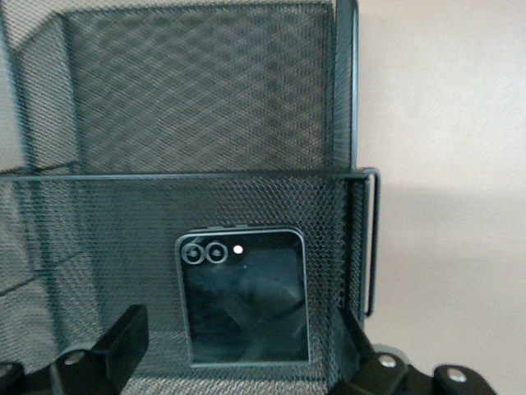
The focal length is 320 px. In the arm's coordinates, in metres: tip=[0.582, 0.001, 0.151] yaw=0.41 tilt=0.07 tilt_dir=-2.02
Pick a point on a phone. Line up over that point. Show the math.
Phone: pixel (243, 277)
Spot straight below the gripper: (248, 292)
Error right in the image ~ -0.004 m
Error up in the image ~ 0.009 m
Image right, in the arm's axes = (cos(yaw), sin(yaw)) = (cos(0.41), sin(0.41)) = (0.917, 0.399)
Image up, in the arm's axes = (-sin(yaw), cos(yaw)) = (-0.399, 0.917)
Move = error right * image right + error up * image up = -0.004 * (0.917, 0.399) + 0.009 * (-0.399, 0.917) = (-0.007, 0.007) m
Target = tip + move = (0.582, 0.001) + (-0.007, 0.007) = (0.575, 0.008) m
Length of the move = sqrt((-0.007)**2 + 0.007**2) = 0.010 m
Lined up already (within 0.02 m)? 0.010 < 0.02, so yes
